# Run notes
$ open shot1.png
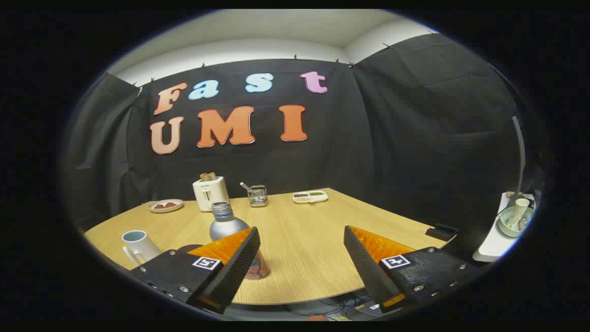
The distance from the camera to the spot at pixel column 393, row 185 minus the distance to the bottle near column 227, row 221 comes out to 68.8 centimeters.
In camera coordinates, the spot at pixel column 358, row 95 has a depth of 102.8 centimeters.
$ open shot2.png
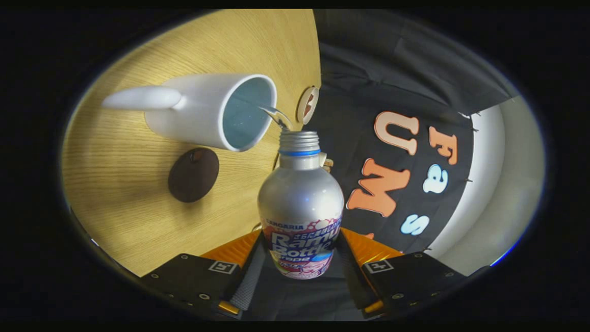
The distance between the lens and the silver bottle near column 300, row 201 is 10.2 centimeters.
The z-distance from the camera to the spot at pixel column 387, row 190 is 76.7 centimeters.
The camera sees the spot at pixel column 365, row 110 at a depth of 77.9 centimeters.
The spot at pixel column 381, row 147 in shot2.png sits 76.3 centimeters from the camera.
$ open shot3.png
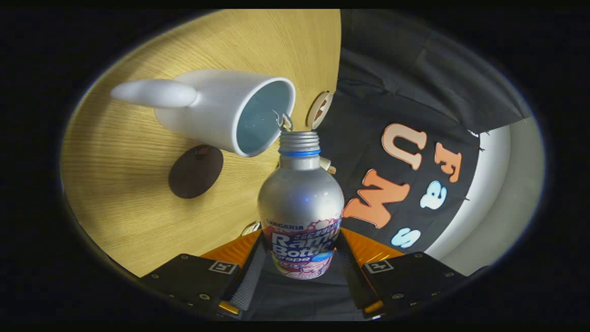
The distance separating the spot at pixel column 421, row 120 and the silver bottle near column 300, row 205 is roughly 103.1 centimeters.
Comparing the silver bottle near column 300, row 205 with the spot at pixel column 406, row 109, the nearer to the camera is the silver bottle near column 300, row 205.
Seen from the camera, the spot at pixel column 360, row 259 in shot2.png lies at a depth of 8.2 centimeters.
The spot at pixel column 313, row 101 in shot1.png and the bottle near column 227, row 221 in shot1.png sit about 99.1 centimeters from each other.
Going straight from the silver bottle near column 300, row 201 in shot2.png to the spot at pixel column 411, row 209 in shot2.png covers 96.7 centimeters.
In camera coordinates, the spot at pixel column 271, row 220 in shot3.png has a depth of 10.6 centimeters.
